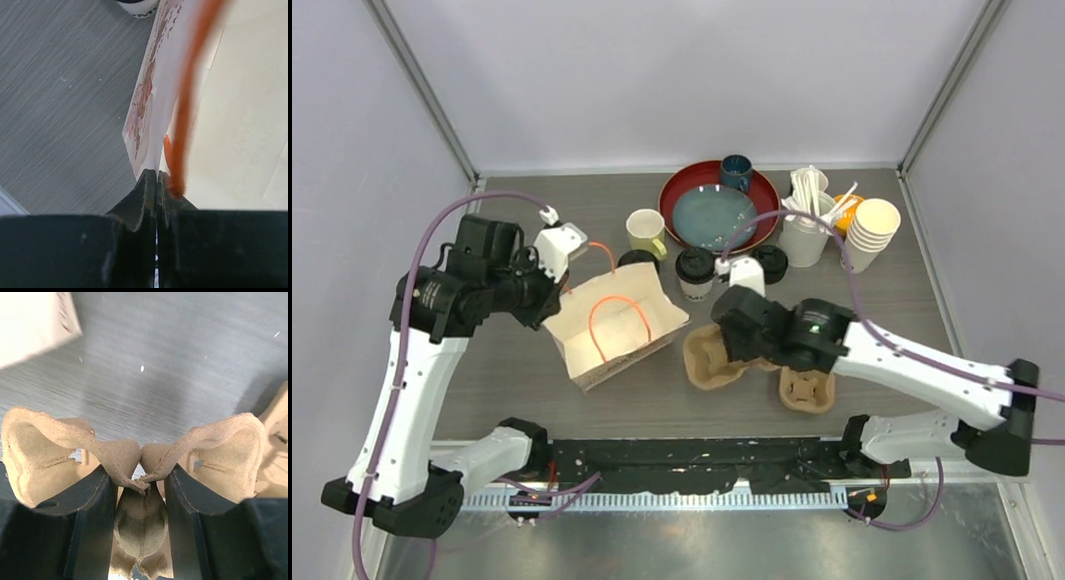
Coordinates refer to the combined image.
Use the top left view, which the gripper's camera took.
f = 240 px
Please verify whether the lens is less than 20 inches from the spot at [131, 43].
Yes
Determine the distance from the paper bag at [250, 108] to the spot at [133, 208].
Close to 14.5 inches.
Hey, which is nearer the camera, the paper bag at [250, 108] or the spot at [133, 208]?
The spot at [133, 208] is in front.
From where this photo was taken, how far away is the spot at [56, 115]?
Its depth is about 17.3 inches.
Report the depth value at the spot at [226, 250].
Depth: 1.2 inches.
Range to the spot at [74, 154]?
The spot at [74, 154] sits about 17.7 inches away.
